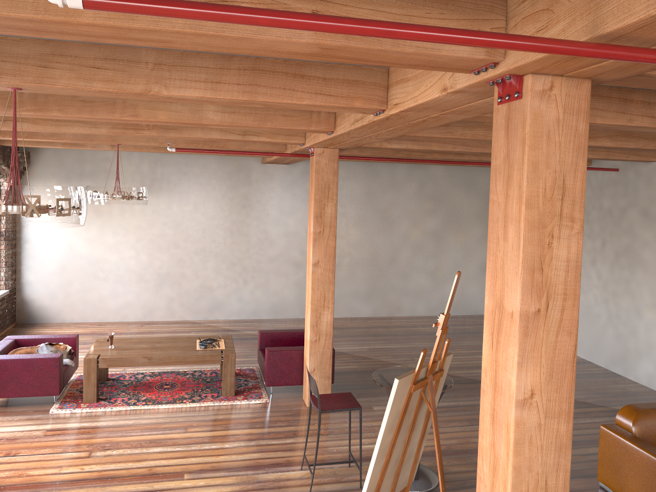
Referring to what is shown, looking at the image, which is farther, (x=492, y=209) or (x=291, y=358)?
(x=291, y=358)

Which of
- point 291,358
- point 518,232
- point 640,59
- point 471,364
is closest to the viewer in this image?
point 640,59

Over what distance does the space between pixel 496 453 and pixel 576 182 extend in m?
1.24

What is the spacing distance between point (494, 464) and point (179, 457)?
3772 millimetres

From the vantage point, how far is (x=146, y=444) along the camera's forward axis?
566cm

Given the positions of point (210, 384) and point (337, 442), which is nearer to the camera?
point (337, 442)

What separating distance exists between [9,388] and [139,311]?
443 centimetres

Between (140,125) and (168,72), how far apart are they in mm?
2967

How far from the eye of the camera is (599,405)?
7.14m

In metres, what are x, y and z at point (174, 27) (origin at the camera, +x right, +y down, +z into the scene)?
(-0.54, -0.68, 2.00)

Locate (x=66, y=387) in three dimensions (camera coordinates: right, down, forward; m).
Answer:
(-3.27, 2.10, 7.10)

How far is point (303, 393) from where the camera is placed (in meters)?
7.00

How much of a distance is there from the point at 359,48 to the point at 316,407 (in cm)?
355

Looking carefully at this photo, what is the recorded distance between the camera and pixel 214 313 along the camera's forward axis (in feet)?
36.4

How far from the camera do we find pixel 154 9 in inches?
57.2

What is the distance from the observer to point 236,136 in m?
6.40

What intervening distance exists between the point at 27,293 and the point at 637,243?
10183mm

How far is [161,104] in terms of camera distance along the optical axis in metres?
4.80

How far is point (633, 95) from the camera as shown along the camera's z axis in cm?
413

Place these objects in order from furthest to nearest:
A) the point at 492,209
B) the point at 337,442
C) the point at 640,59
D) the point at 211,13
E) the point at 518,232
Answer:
1. the point at 337,442
2. the point at 492,209
3. the point at 518,232
4. the point at 640,59
5. the point at 211,13

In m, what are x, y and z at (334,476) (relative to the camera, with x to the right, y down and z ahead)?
(0.06, 2.32, 5.14)

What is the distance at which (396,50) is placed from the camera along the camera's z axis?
2195mm

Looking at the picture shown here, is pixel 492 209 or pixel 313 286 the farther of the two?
pixel 313 286
